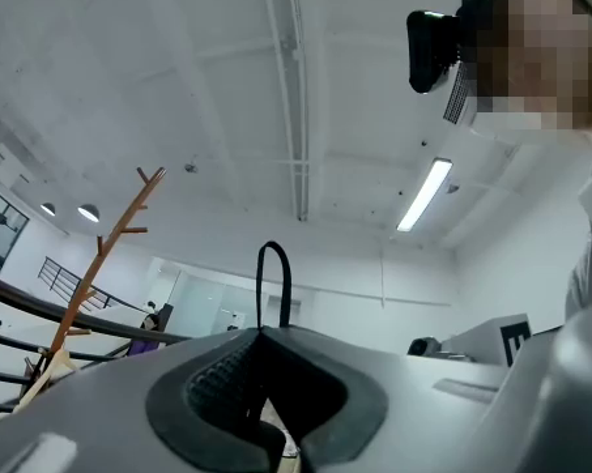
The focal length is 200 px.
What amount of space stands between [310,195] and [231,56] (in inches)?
87.98

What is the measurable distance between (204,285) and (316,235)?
331.7 centimetres

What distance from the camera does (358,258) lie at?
11.353ft

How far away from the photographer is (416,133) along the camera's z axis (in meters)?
2.105

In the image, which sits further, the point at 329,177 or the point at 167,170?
the point at 167,170

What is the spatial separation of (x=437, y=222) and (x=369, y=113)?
223.8 centimetres

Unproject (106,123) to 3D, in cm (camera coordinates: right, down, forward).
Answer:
(-337.1, -212.7, 229.0)

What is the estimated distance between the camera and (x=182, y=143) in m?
2.748

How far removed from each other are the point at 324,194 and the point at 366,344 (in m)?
2.508

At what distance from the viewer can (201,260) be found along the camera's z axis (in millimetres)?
3446

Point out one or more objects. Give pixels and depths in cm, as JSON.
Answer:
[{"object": "rack", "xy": [102, 254], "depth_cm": 46.8}]

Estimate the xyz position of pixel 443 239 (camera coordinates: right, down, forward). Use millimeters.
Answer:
(2775, 64, 3378)

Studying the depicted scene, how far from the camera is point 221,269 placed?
3366 mm

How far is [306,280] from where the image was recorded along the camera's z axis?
3.273 m

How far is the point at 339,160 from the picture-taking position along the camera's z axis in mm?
2674

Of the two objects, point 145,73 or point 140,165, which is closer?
point 145,73

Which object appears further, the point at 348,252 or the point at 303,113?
the point at 348,252

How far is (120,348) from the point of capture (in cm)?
203.0
